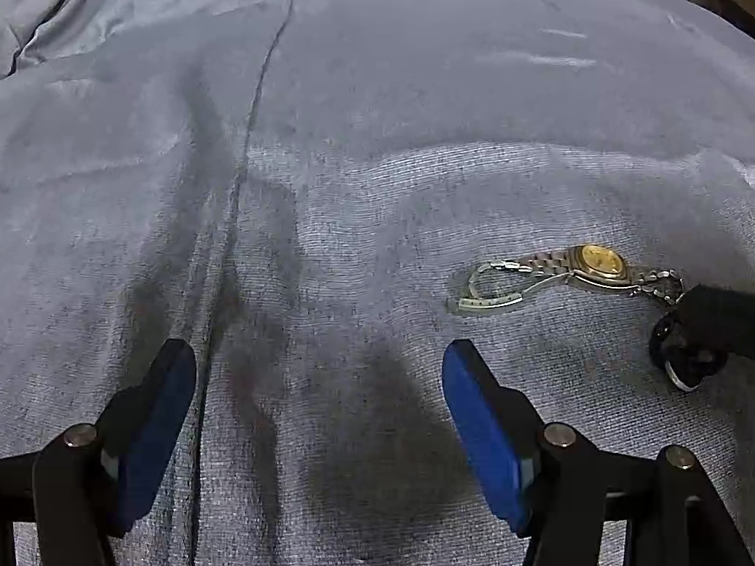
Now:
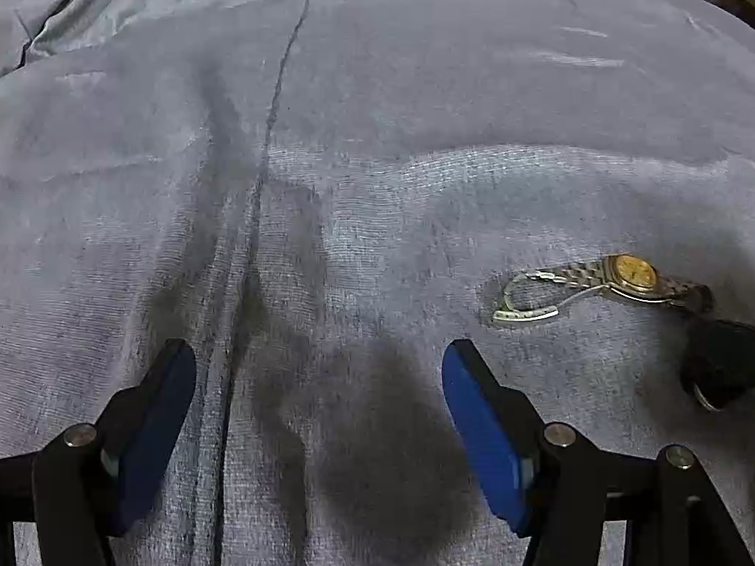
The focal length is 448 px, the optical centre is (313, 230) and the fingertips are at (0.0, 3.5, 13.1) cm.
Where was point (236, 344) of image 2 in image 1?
[213, 331]
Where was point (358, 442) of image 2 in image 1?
[327, 423]
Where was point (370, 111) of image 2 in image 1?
[347, 112]
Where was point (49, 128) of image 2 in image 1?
[40, 133]
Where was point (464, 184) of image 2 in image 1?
[435, 181]
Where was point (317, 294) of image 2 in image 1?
[292, 286]
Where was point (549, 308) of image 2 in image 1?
[514, 295]
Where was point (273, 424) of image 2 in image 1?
[247, 405]
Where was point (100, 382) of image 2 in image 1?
[87, 369]
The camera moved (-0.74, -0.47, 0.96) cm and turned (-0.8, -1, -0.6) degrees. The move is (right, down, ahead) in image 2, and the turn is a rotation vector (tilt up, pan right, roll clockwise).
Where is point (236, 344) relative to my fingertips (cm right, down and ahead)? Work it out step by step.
Match in image 1: (213, 331)
Lens distortion: small
With the camera's turn undone = (213, 331) rotated by (0.8, 1, 0.6) degrees = (220, 323)
Shift in y = 323 - 344 = -21 px
Pixels from centre = 323 - 230 = 93 px
Depth = (focal length * move down - pixels from centre * move ahead) / shift = (448 * (-0.47) - 93 * 0.96) / (-21) = (-210.56 - 89.28) / (-21) = -299.84 / (-21) = 14.3 cm
Right of the camera = (x - centre x) * depth / focal length = (236 - 313) * 14.3 / 448 = -2.5 cm
Down from the camera = (y - centre y) * depth / focal length = (344 - 230) * 14.3 / 448 = 3.6 cm
From the fingertips = (right, down, depth) - fingertips = (-2.5, 3.6, 14.3) - (0.0, 3.5, 13.1) = (-2.5, 0.1, 1.2) cm
Between the fingers? maybe
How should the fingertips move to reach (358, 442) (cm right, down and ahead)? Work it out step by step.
Match in image 1: (327, 423)
Lens distortion: too large to triangulate
Depth by eye ~ 12.9 cm
Right of the camera ~ 1.4 cm
Down from the camera ~ 6.6 cm
From the fingertips = (right, down, depth) - fingertips = (1.4, 6.6, 12.9) - (0.0, 3.5, 13.1) = (1.4, 3.1, -0.2) cm
Between the fingers? no
